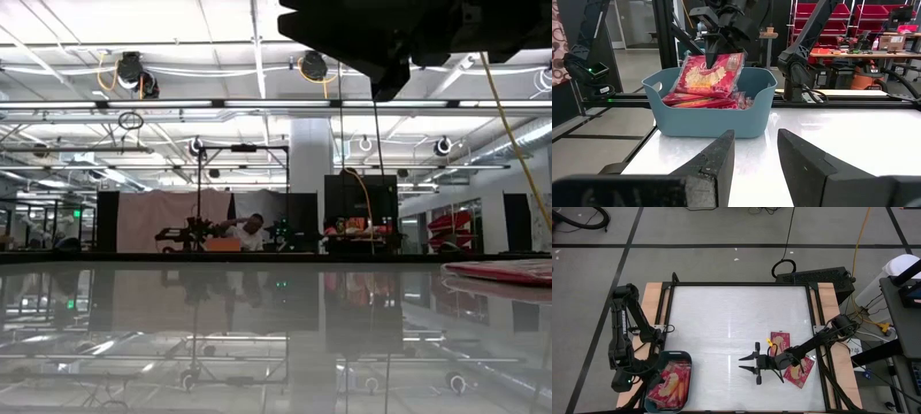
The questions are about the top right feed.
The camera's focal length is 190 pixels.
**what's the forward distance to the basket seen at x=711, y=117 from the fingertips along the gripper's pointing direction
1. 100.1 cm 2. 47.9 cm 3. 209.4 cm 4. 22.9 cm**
4. 22.9 cm

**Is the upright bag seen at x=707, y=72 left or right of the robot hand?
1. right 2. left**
2. left

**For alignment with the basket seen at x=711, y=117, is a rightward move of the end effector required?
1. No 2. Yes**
1. No

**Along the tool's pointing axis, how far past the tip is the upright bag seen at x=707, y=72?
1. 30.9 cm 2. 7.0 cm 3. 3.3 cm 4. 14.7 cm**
1. 30.9 cm

